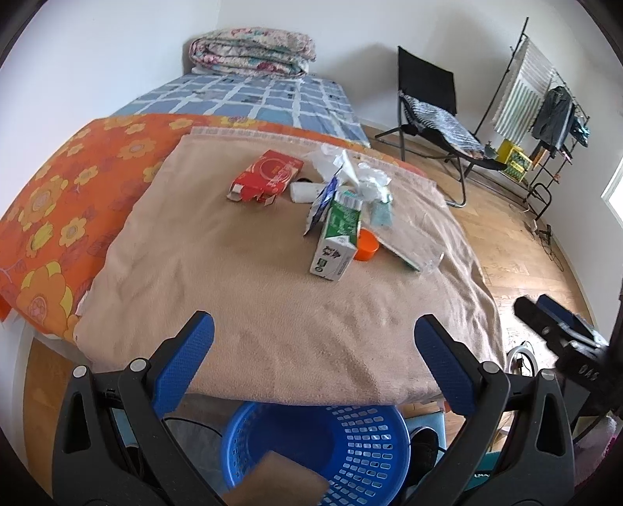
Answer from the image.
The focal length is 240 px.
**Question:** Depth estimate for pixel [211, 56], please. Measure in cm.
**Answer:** 95.1 centimeters

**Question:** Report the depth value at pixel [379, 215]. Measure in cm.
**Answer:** 41.4 centimeters

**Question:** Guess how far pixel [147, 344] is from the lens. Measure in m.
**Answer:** 0.202 meters

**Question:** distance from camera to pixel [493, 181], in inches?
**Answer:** 76.1 inches

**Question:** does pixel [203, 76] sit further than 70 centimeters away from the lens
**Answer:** yes

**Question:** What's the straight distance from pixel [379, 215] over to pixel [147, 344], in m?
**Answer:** 0.401 meters

